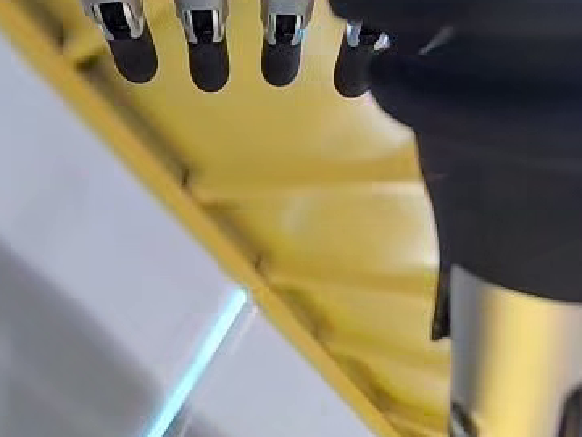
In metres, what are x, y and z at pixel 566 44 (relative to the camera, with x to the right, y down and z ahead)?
(0.027, -0.017, 0.053)

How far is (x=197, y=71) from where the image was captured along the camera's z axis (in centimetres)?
19.0

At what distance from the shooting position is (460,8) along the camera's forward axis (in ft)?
0.179

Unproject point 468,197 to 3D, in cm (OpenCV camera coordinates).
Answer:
(2.3, -0.3, 7.1)

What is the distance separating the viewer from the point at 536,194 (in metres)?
0.065

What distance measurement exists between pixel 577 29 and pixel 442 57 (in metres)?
0.013

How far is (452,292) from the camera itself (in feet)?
0.284

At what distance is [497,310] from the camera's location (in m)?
0.080

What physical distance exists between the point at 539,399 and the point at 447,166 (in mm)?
43

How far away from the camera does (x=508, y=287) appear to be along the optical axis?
3.06 inches

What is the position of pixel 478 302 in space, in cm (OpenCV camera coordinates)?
(2.8, 1.3, 8.2)

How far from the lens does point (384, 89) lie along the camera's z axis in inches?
2.70

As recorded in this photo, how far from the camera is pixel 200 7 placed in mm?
152

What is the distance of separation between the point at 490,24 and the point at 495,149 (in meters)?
0.015

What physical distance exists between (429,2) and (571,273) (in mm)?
40

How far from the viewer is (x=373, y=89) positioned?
7.2 cm
